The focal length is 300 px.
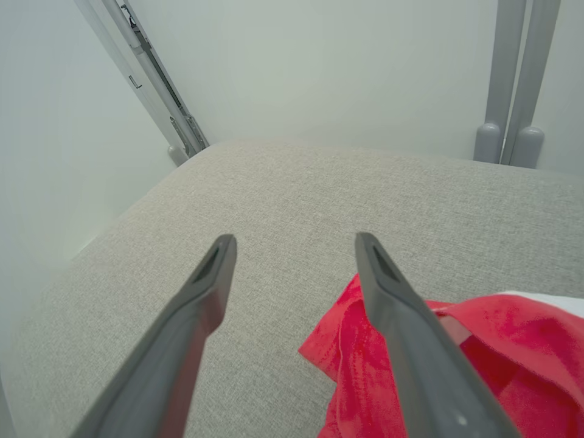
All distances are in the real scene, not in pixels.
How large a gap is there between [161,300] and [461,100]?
60.4cm

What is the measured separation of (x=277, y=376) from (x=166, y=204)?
329mm

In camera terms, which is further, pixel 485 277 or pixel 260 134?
pixel 260 134

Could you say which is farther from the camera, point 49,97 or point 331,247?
point 49,97

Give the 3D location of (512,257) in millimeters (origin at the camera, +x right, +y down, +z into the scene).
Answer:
(172, 30, 236)

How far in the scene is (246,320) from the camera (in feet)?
0.873

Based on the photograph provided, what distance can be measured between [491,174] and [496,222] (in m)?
0.078

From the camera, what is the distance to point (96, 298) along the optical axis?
0.362m

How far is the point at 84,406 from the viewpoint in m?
0.272

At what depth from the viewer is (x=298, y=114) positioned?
2.729ft

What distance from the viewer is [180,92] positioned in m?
1.085

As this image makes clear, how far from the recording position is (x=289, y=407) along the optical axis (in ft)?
0.688

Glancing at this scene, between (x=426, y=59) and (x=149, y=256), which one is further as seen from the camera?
(x=426, y=59)

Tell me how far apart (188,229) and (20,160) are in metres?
0.592

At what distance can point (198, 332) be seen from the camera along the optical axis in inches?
3.02

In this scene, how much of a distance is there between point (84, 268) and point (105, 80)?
57.5 cm

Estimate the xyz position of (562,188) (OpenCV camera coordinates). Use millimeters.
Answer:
(249, -28, 276)

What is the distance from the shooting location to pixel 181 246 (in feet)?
1.206

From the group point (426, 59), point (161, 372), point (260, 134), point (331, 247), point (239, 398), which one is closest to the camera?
point (161, 372)

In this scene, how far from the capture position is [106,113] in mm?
777

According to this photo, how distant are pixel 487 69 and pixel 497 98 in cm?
5.6

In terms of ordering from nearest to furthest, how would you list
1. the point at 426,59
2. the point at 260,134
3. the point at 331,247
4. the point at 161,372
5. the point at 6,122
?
the point at 161,372
the point at 331,247
the point at 426,59
the point at 6,122
the point at 260,134

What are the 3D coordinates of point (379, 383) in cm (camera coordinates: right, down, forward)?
(4.4, 8.1, 14.9)
